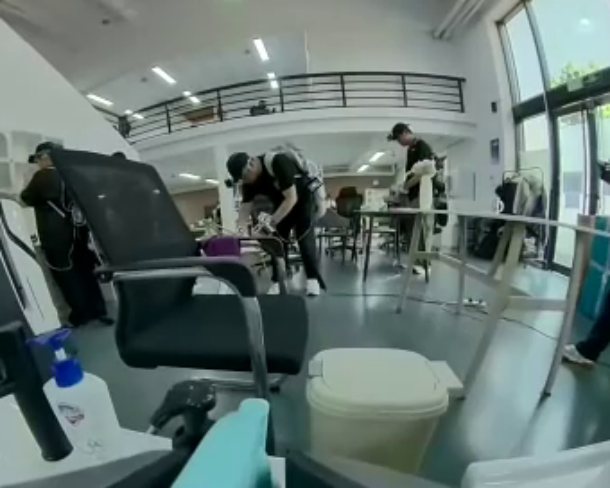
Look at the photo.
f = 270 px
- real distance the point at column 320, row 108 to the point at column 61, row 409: 5834 mm
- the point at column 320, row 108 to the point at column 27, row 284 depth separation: 4376 mm
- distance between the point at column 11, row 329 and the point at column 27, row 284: 1279 mm
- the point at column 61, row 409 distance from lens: 159 mm
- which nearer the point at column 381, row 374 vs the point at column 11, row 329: The point at column 11, row 329
